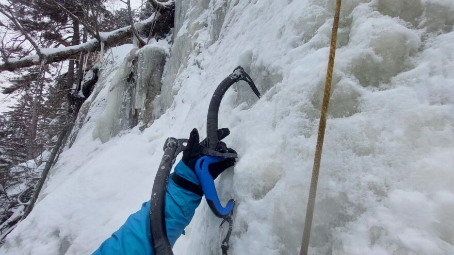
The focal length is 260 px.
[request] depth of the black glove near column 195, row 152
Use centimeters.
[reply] 77.8 cm.
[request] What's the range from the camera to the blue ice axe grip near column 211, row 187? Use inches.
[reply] 29.1 in.
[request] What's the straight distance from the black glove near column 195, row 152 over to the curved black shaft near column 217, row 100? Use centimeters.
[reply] 21.0 cm.
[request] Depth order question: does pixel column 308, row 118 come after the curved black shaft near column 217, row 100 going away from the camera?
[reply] Nope.
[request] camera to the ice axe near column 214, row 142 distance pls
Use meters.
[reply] 0.814 m.
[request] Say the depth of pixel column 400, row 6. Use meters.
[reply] 0.667 m.
